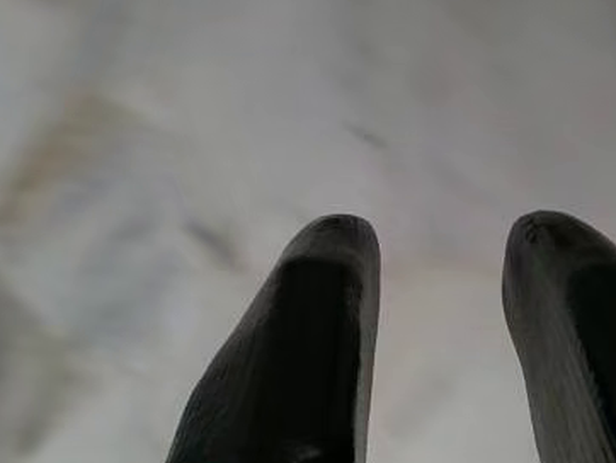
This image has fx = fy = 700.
1. ok so pixel (24,458) and pixel (560,84), which one is further away from the camera in this shot
Use a full sentence.
Between pixel (24,458) and pixel (560,84), the more distant from the lens is pixel (24,458).
2. What's the distance from my viewpoint to pixel (349,31)? No need to be exact. Use a full sentence.
Pixel (349,31) has a depth from the camera of 909mm.
3. Seen from the camera, which is farther off, pixel (135,167) or pixel (538,40)? Use a full sentence.
As for pixel (135,167) and pixel (538,40), the farther away is pixel (135,167).
4. how far between pixel (349,31) and pixel (560,84)
No need to be exact. Use a full sentence.
Pixel (349,31) and pixel (560,84) sit about 289mm from each other.
5. Range to pixel (216,174)? No need to be exact. Use a full sentence.
From the lens, pixel (216,174) is about 958mm away.
6. Depth estimate for pixel (264,67), please. No need to be exact. Use a full sentence.
The estimated depth of pixel (264,67) from the camera is 967mm.
7. Give the 3D distance separating pixel (264,67) and pixel (538,40). No need to be exact. Use a full sentence.
The distance of pixel (264,67) from pixel (538,40) is about 376mm.
